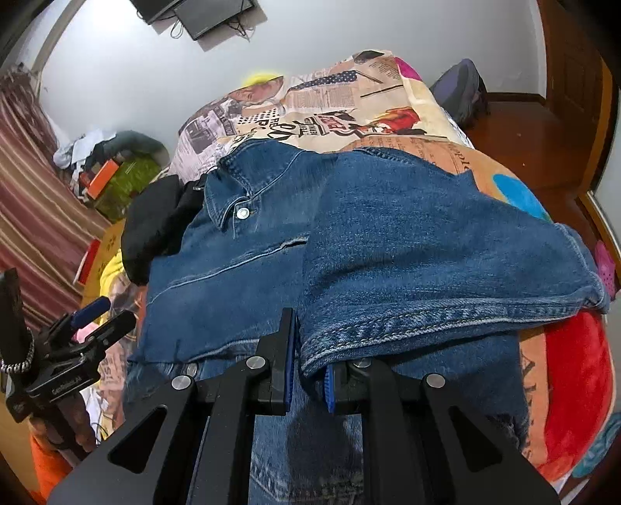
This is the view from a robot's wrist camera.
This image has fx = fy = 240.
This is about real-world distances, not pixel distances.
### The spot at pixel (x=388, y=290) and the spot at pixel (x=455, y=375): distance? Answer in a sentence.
The estimated distance from the spot at pixel (x=455, y=375) to the spot at pixel (x=388, y=290) is 2.1in.

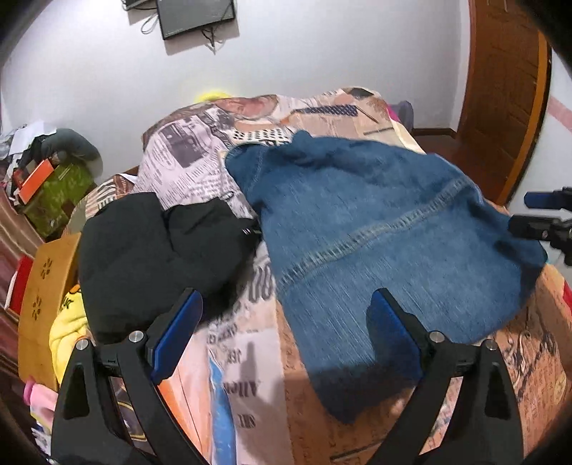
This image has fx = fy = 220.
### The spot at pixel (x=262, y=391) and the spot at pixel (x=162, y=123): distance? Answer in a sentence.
The estimated distance from the spot at pixel (x=162, y=123) to the spot at pixel (x=262, y=391) is 23.4in.

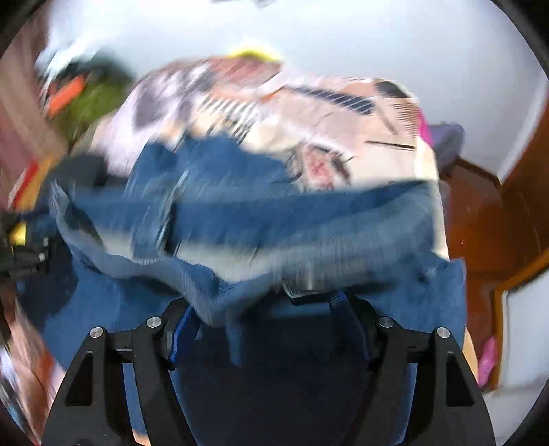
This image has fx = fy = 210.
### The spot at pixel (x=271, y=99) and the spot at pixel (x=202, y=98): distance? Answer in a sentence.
The estimated distance from the spot at pixel (x=202, y=98) to the spot at pixel (x=271, y=99) is 5.7in.

